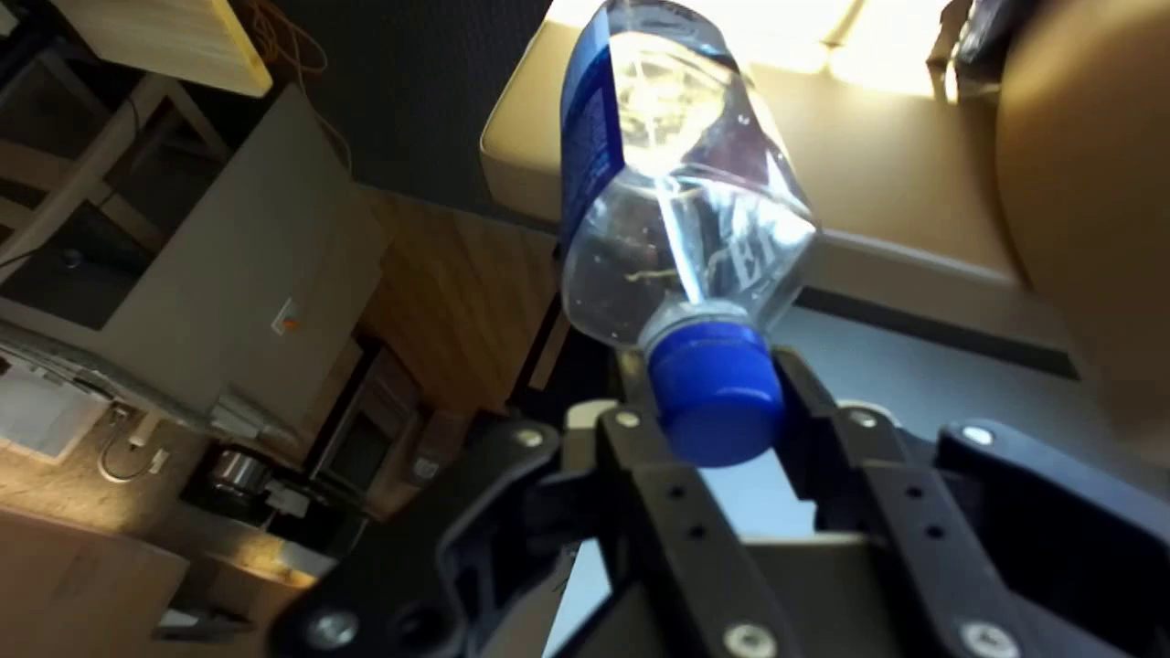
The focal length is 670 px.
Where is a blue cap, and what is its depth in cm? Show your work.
Pixel: (713, 371)
Opposite edges: (700, 324), (735, 463)
Size in the image = √((735 - 700)² + (463 - 324)²) = 143 px
Physical size ≈ 3.3 cm
Distance = focal length × physical size / size in the image = 670 × 3.3 / 143 = 15.5 cm
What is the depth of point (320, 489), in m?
3.836
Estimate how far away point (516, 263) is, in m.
2.503
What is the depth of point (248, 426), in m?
2.199
